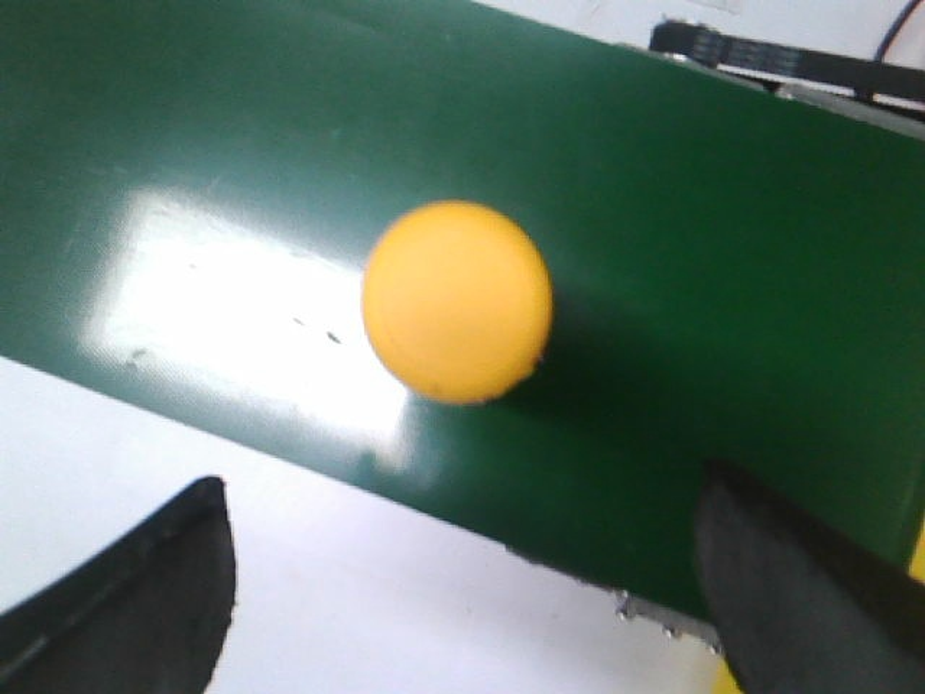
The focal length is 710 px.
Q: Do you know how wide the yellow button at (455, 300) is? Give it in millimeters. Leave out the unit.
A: 33
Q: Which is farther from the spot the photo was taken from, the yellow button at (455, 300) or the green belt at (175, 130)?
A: green belt
